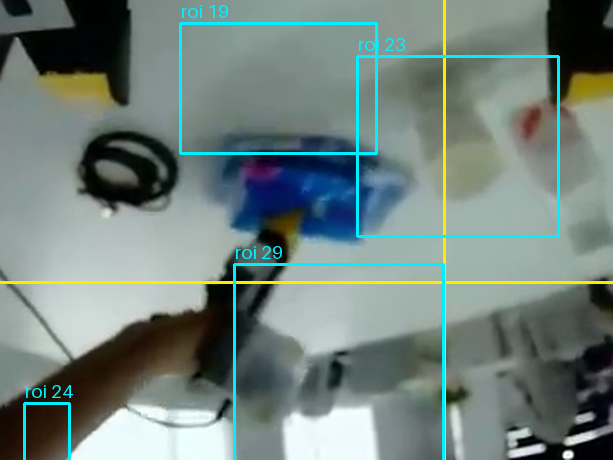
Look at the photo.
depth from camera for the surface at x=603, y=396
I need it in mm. The surface at x=603, y=396 lies at roughly 1917 mm from the camera.
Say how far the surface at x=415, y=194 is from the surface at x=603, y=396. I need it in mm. As the crow flies, the surface at x=415, y=194 to the surface at x=603, y=396 is 2998 mm.
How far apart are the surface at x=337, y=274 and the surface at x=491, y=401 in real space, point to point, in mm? The distance separating the surface at x=337, y=274 and the surface at x=491, y=401 is roughly 5432 mm.
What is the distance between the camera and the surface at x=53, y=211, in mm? Looking through the camera, the surface at x=53, y=211 is about 403 mm away.
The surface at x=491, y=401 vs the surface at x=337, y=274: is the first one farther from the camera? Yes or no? Yes.
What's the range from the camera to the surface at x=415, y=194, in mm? The photo places the surface at x=415, y=194 at a depth of 425 mm.
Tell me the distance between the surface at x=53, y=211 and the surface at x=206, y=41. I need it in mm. Going straight from the surface at x=53, y=211 to the surface at x=206, y=41 covers 335 mm.
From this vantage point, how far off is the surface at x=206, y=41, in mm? From the viewpoint of this photo, the surface at x=206, y=41 is 236 mm away.
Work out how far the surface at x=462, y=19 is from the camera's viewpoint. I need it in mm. Along the camera's viewing axis, the surface at x=462, y=19 is 217 mm out.
